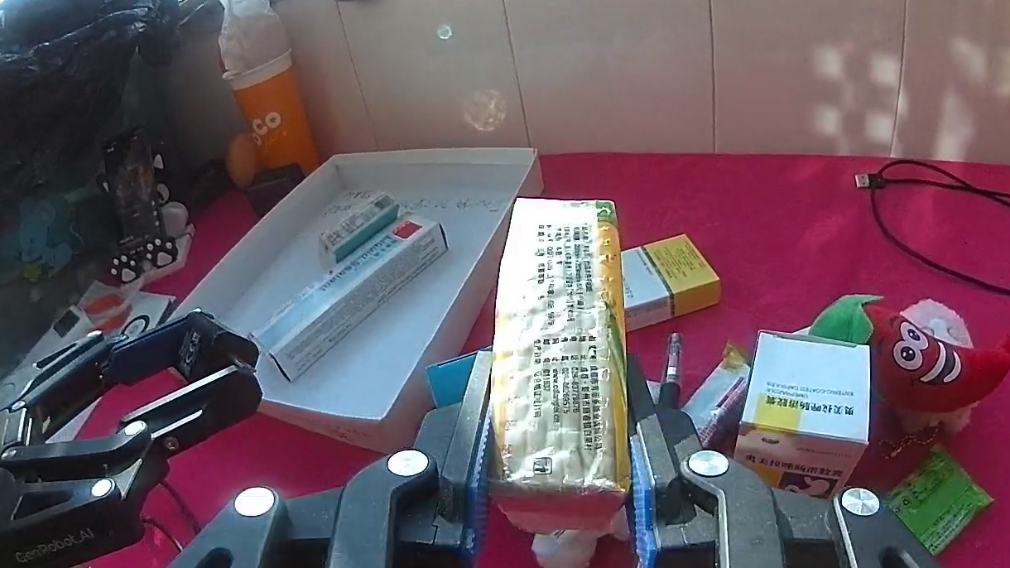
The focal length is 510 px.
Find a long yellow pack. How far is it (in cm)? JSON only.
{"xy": [560, 343], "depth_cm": 10.2}
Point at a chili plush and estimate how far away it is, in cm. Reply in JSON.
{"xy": [931, 358], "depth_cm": 18.0}
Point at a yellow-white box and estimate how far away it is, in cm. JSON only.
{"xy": [666, 276], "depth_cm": 32.7}
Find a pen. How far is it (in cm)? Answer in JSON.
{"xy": [671, 358], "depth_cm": 26.3}
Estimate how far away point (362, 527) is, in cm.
6.2
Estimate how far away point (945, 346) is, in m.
0.18
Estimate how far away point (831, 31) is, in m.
0.40
